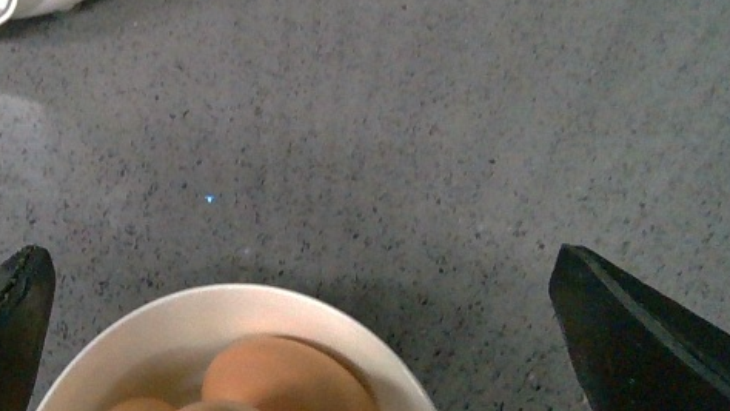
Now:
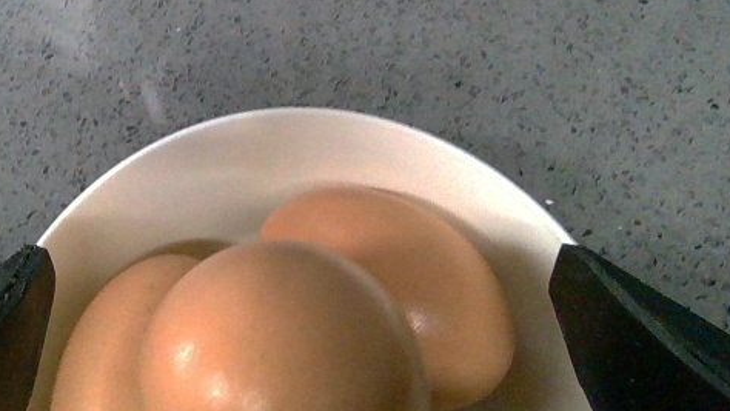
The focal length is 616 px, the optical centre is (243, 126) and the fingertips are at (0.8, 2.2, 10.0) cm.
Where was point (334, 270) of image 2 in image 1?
out of view
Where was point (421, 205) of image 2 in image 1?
[319, 353]
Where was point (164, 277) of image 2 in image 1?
out of view
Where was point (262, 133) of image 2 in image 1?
[204, 305]
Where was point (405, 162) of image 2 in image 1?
[306, 323]
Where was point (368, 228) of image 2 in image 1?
[283, 373]
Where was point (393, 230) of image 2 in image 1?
[298, 374]
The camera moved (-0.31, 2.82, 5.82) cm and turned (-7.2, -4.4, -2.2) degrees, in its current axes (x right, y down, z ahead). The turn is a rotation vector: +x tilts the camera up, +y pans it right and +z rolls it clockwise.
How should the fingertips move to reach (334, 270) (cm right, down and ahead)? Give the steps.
In image 1: out of view, so can't triangulate
Depth by eye ≈ 8.4 cm
Right of the camera = (x − centre x) × depth ÷ focal length = (334 − 243) × 8.4 ÷ 616 = 1.2 cm
Down from the camera = (y − centre y) × depth ÷ focal length = (270 − 126) × 8.4 ÷ 616 = 2.0 cm
From the fingertips = (right, down, depth) − fingertips = (1.2, 2.0, 8.4) − (0.8, 2.2, 10.0) = (0.4, -0.2, -1.6) cm
Is that point where the fingertips would close? maybe
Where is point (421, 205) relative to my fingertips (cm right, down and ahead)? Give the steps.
In image 1: (319, 353)
Lens distortion: small
Corrected for the turn = (319, 353) rotated by (7.2, 4.4, 2.2) degrees = (357, 274)
Disparity in y = 274 − 205 = 69 px
Pixels from centre = 274 − 126 = 148 px
Depth = (focal length × move down − pixels from centre × move ahead) ÷ disparity = (616 × 2.82 − 148 × 5.82) ÷ 69 = (1737.12 − 861.36) ÷ 69 = 875.76 ÷ 69 = 12.7 cm
Right of the camera = (x − centre x) × depth ÷ focal length = (421 − 243) × 12.7 ÷ 616 = 3.7 cm
Down from the camera = (y − centre y) × depth ÷ focal length = (205 − 126) × 12.7 ÷ 616 = 1.6 cm
From the fingertips = (right, down, depth) − fingertips = (3.7, 1.6, 12.7) − (0.8, 2.2, 10.0) = (2.9, -0.6, 2.7) cm
Is that point where the fingertips would close? no
